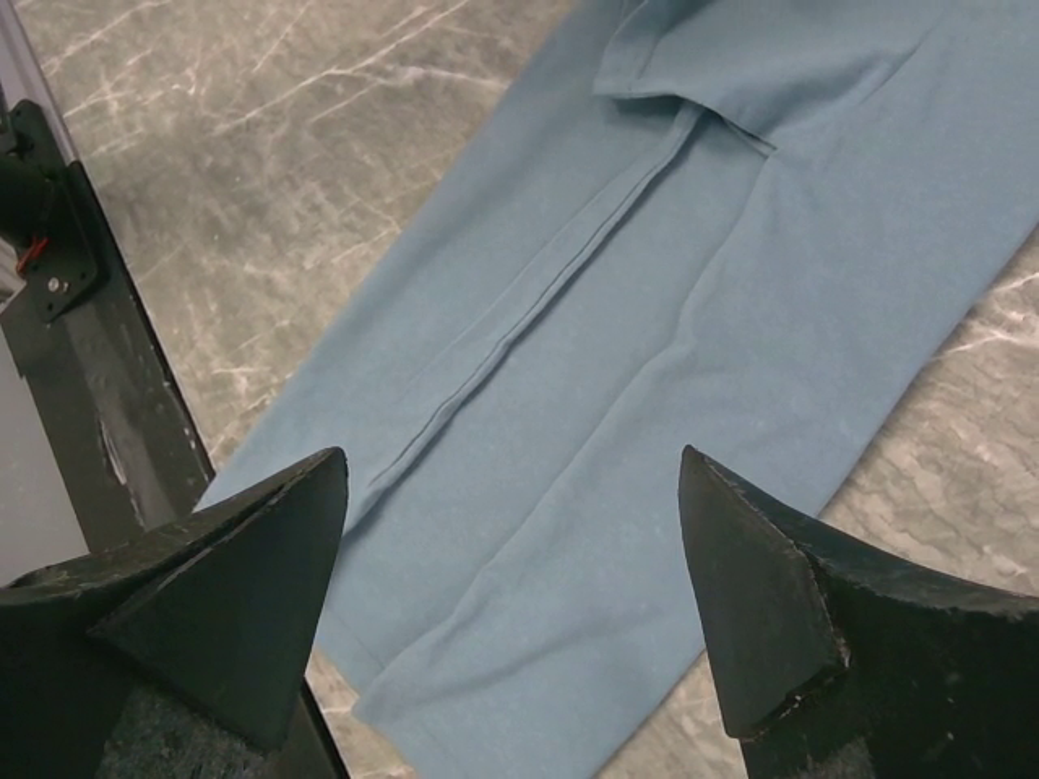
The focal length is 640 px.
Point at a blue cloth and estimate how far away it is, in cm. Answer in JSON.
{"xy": [726, 215], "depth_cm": 33.1}
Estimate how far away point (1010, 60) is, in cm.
29.5
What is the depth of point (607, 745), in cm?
32.1
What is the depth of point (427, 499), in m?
0.37
